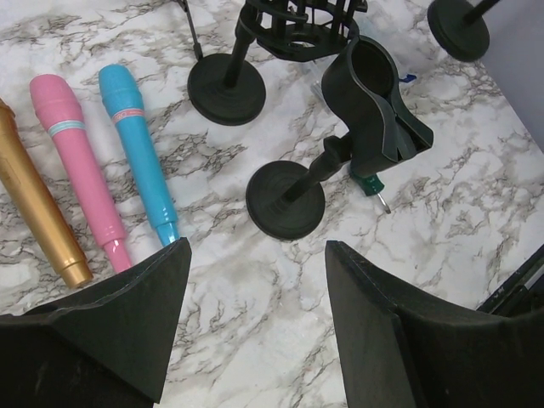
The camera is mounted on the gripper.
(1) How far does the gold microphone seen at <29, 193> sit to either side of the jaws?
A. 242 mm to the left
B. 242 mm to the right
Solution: A
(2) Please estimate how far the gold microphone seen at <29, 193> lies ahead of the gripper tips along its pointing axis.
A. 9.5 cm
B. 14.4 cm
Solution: B
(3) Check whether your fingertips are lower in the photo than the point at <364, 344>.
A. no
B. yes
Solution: A
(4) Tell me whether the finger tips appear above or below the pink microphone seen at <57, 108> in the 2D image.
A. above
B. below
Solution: B
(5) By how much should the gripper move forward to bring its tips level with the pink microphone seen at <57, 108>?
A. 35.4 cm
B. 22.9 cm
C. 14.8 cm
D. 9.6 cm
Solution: B
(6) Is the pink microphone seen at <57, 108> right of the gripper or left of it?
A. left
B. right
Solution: A
